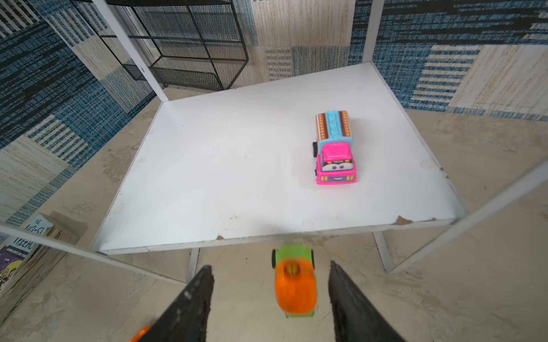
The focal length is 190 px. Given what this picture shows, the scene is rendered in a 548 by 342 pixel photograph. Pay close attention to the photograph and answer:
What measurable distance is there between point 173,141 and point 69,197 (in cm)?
42.8

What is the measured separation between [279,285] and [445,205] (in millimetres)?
124

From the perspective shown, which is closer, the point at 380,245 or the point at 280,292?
the point at 280,292

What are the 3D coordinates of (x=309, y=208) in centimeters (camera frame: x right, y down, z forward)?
(3.0, 2.9, 14.9)

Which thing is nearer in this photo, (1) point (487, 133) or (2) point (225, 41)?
(1) point (487, 133)

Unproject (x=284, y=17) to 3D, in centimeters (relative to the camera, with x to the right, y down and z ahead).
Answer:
(3.0, -30.0, 40.9)

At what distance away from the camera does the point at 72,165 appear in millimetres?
544

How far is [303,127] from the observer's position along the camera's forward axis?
0.200 metres

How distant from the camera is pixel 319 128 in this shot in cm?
15.1

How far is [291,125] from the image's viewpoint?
0.204 m

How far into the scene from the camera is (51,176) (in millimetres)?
510

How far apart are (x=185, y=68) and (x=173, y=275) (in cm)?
50.2

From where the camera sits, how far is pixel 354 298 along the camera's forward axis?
71 mm

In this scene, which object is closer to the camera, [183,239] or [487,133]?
[183,239]

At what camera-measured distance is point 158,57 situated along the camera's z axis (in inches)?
23.66

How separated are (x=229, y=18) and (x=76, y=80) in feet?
1.446

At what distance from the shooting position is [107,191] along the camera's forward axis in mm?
434

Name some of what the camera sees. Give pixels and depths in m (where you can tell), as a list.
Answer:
- green-orange car [294,284]: 0.127 m
- book [18,254]
- pink car [334,148]: 0.139 m
